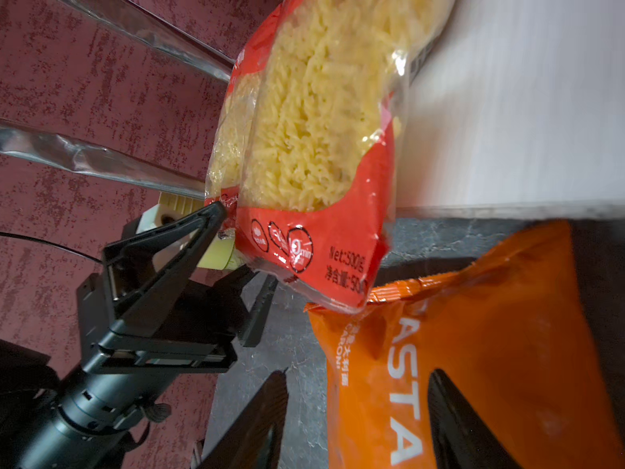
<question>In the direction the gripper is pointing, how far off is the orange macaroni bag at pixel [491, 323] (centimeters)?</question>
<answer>2.0 cm.</answer>
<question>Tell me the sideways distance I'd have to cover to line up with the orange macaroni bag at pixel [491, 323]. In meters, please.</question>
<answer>0.058 m right.</answer>
